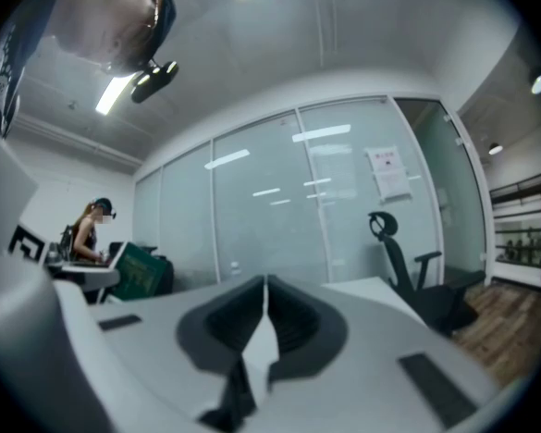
> Tell me how far into the scene the spot at (202, 282) sits, measured from the camera. Measure in m. Tell me briefly.
The depth is 1.41 metres.
> What's the camera depth reading for the spot at (349, 236) in m? Tell me briefly.
Roughly 1.03 metres from the viewpoint.
> Is the spot at (298, 267) farther from the camera than the spot at (222, 113), or is it the other way around? Tell me briefly.
Looks like the spot at (222, 113).
> What distance separates the spot at (281, 164) from the camera in m? Tell me briefly.
The camera is 1.25 metres from the spot at (281, 164).
> Say the depth of the spot at (385, 144). Measure in m. Tell me briefly.
About 0.96 metres from the camera.
> Depth estimate for the spot at (231, 213), please. Measure in m. Tell me briefly.
It's 1.37 metres away.
